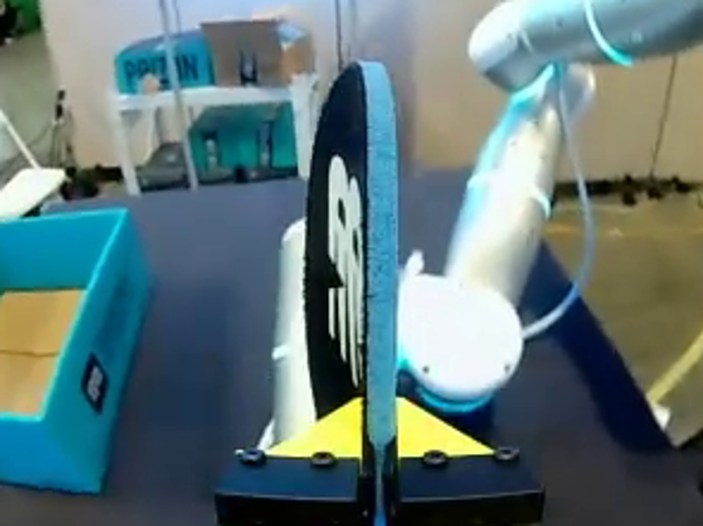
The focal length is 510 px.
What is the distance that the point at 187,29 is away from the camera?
1883 mm

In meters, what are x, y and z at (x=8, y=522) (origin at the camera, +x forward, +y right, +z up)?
(0.415, -0.388, -0.304)

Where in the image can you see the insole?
(351, 222)

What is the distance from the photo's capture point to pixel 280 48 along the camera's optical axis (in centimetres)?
154.7

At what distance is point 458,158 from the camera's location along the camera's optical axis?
88.21 inches

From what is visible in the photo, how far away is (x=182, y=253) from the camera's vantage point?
82.0 cm

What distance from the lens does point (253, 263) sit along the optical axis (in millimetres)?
796

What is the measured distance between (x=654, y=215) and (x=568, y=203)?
46.8cm

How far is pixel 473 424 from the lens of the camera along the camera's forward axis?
0.539m

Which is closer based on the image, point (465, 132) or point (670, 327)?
point (670, 327)

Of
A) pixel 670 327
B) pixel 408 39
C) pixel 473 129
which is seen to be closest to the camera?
pixel 670 327

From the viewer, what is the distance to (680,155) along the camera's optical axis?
2244 millimetres

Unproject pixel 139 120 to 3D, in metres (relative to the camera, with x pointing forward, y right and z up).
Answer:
(1.940, -0.906, 0.583)

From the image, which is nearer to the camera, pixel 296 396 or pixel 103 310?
pixel 296 396

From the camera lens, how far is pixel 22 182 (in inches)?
65.98

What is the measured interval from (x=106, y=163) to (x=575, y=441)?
2.632 meters

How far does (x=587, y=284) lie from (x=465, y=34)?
44.89 inches

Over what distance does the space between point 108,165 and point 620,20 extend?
2.653m
